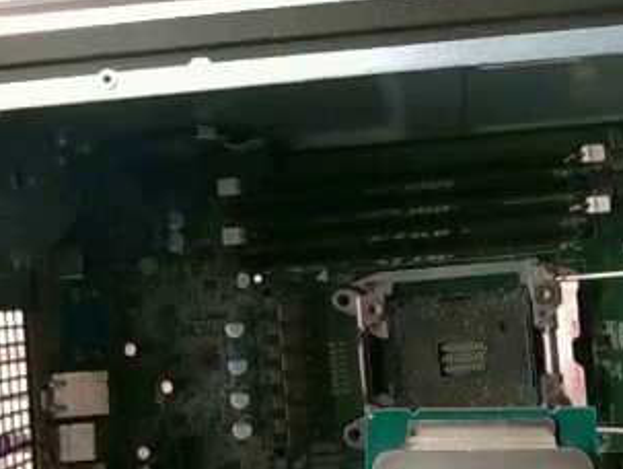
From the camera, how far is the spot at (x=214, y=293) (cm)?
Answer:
The spot at (x=214, y=293) sits about 35.3 cm away.
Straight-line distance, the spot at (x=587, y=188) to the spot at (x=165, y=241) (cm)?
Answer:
Just about 17.6 cm.
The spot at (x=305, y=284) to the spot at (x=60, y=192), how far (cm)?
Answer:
Estimated: 10.2 cm.
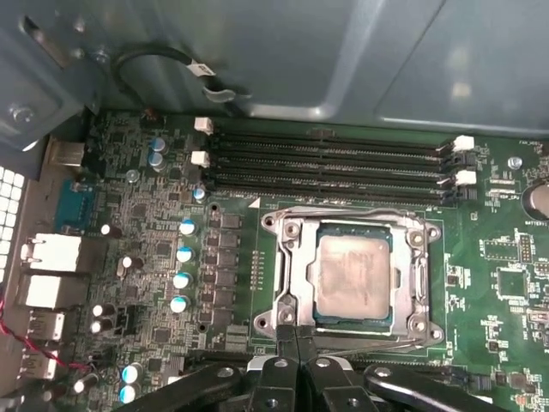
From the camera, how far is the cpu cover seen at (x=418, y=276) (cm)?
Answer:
The cpu cover seen at (x=418, y=276) sits about 18.4 cm away.
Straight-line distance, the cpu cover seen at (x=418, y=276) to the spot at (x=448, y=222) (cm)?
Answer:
Just about 3.9 cm.
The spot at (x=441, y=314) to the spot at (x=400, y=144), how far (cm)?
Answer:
Estimated: 10.0 cm.
